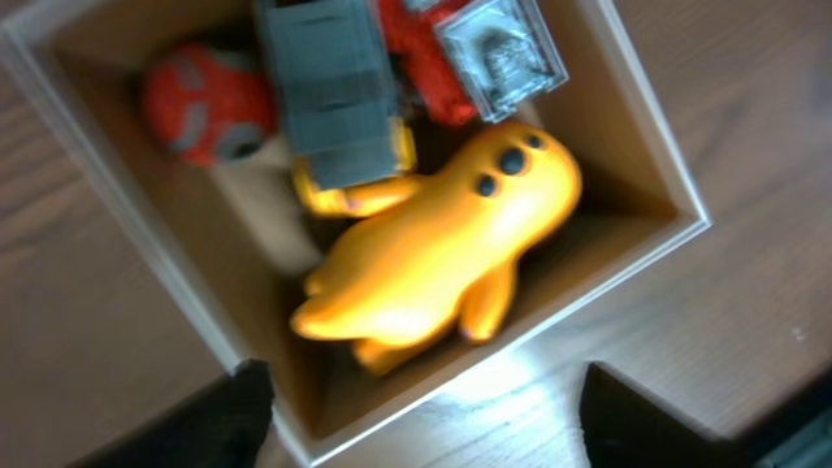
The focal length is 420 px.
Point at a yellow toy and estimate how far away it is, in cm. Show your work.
Position in the image: (442, 241)
Edge pixels: (363, 365), (514, 122)
Size in the image = sqrt((514 - 363)^2 + (365 - 122)^2) = 286 px
Actual size ≈ 12.9 cm
Distance = focal length * actual size / size in the image = 420 * 12.9 / 286 = 18.9 cm
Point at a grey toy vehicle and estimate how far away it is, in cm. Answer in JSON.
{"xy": [330, 90], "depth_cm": 17.5}
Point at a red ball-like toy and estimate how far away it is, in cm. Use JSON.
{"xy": [202, 107], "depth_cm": 17.8}
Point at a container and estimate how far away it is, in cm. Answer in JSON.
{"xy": [657, 154], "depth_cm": 16.3}
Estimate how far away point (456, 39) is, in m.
0.173
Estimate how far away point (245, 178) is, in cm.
24.1
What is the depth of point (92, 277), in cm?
23.9
